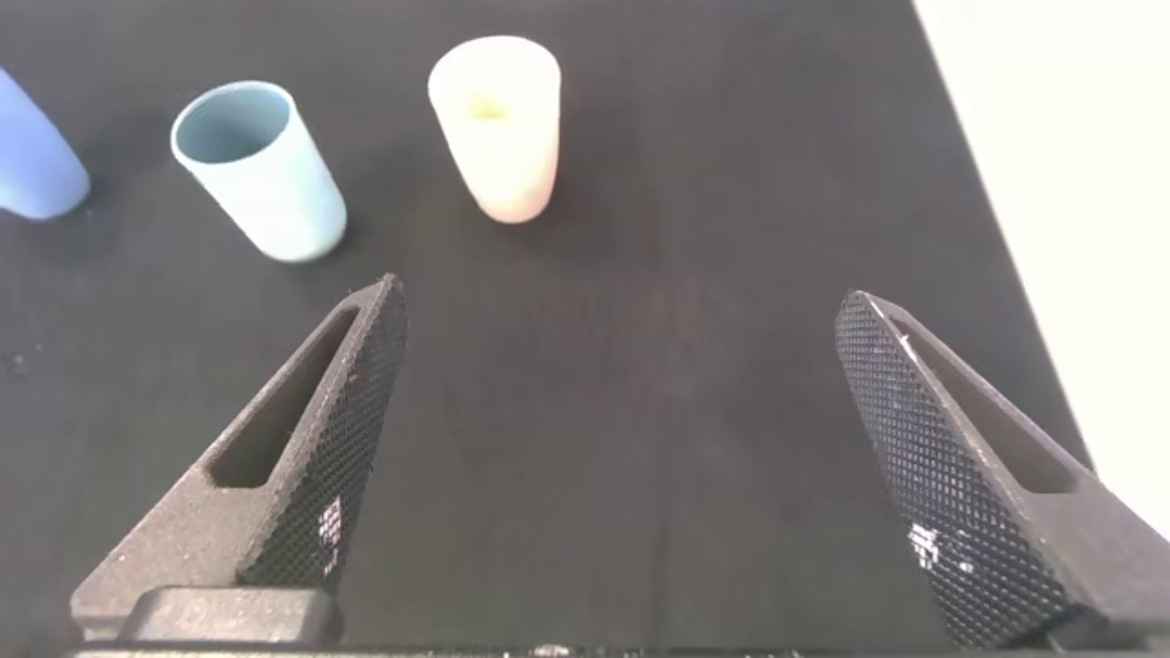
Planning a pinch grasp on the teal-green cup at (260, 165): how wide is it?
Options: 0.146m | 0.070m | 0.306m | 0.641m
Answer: 0.070m
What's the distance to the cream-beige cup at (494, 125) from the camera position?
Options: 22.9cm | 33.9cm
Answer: 33.9cm
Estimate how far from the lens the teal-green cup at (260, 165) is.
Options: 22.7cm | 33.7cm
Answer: 33.7cm
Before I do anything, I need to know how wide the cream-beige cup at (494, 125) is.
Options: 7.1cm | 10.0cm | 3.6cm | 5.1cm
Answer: 7.1cm
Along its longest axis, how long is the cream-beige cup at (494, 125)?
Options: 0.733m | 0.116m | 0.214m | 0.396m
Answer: 0.116m
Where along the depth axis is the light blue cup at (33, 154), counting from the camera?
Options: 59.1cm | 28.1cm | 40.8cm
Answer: 40.8cm
